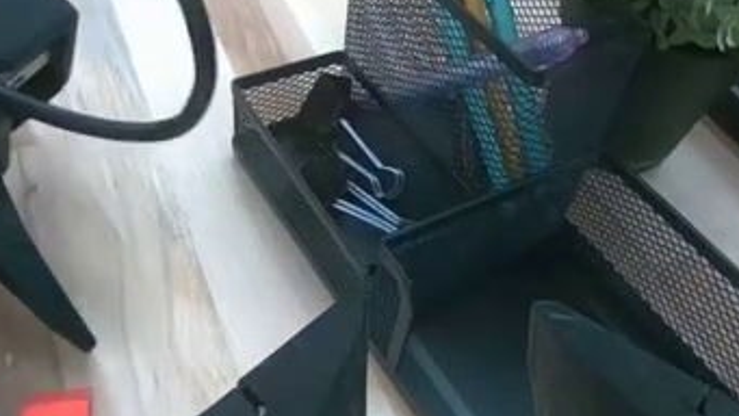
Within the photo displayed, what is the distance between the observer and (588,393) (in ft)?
0.268

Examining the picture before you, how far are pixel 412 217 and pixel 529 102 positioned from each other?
0.229ft

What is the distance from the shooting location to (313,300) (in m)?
0.262

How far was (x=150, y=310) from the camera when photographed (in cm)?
25.1

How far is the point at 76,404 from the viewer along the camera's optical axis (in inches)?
8.77

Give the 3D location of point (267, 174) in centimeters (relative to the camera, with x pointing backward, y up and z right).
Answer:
(-28.3, 1.3, -4.1)

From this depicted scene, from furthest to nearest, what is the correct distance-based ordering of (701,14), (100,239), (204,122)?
(204,122)
(100,239)
(701,14)

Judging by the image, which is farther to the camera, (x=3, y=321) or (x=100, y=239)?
(x=100, y=239)

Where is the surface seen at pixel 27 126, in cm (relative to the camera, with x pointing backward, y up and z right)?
(-30.0, 3.5, -14.5)

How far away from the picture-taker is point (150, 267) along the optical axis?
0.263m

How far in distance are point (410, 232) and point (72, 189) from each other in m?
0.141

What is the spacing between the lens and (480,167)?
0.271 meters

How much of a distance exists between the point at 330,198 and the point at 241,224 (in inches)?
1.45

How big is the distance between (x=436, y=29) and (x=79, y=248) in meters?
0.156

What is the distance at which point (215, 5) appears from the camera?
375mm

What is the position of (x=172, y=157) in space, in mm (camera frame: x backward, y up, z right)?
(-300, 22, -84)

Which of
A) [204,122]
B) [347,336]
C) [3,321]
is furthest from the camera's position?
[204,122]

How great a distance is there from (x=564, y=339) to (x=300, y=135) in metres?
0.217

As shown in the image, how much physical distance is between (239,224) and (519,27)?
5.19 inches

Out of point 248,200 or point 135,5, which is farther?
point 135,5

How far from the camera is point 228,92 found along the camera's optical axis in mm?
331

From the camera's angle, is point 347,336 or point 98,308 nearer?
point 347,336

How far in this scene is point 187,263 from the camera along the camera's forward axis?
26.6 cm
